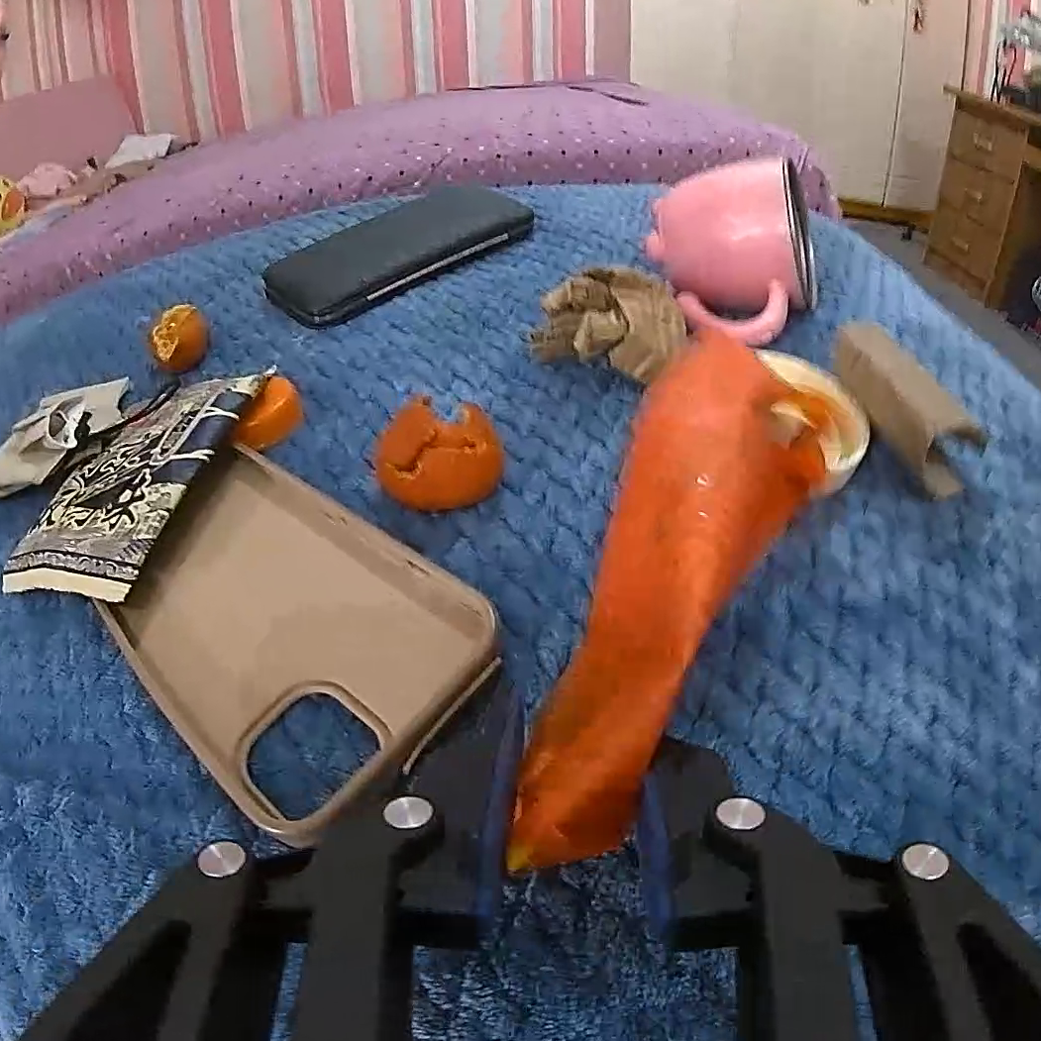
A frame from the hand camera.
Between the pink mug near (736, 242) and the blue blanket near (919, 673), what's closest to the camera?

the blue blanket

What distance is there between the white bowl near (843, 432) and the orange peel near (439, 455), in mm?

125 mm

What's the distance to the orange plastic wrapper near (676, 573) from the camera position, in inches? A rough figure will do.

4 in

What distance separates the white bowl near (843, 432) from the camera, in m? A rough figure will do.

0.18 m

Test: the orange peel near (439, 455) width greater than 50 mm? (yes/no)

no

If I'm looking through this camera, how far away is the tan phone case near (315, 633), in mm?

148 mm

